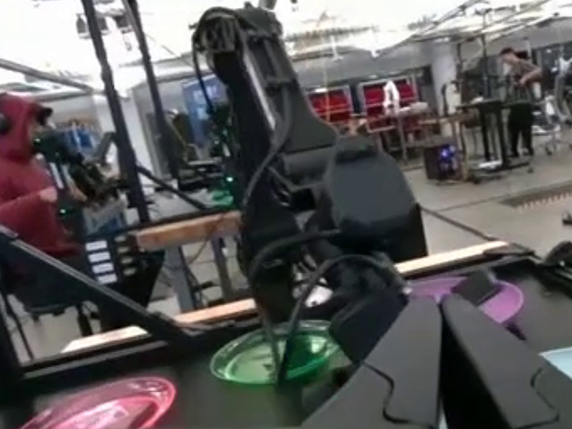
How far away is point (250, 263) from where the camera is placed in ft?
2.378

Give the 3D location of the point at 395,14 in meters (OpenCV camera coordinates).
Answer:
(1.079, -1.968, 5.307)

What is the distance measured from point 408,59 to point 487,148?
1210 mm

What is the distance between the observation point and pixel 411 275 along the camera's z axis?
819 mm

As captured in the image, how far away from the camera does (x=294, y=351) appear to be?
2.116ft

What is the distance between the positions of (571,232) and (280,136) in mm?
3717

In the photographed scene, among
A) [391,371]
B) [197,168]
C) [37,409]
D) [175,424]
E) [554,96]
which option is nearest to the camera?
[391,371]

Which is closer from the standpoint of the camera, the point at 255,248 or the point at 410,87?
the point at 255,248

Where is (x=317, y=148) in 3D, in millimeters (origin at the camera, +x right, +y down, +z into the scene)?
(30, -59, 492)

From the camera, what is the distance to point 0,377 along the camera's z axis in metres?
0.746

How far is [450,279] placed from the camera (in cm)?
72.8

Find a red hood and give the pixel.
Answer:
(14, 173)

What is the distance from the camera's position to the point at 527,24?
5306mm

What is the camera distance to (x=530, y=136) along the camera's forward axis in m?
5.187

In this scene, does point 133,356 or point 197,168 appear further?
point 197,168

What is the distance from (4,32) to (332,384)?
5.093 metres

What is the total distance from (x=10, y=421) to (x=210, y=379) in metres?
0.234

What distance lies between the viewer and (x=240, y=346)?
697 millimetres
